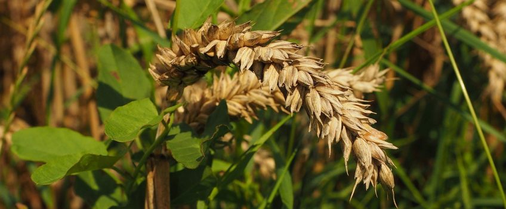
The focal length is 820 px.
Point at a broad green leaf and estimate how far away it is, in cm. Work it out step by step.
Position in the image: (60, 152)
Edge pixels: (12, 146), (117, 159)
Size in pixels = sqrt((117 - 12)^2 + (159 - 146)^2) = 106 px
True size ≈ 3.6 cm
Distance = focal length * true size / size in pixels = 820 * 3.6 / 106 = 27.8 cm
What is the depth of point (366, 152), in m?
0.212
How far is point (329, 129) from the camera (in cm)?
21.4
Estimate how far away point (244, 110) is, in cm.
27.2
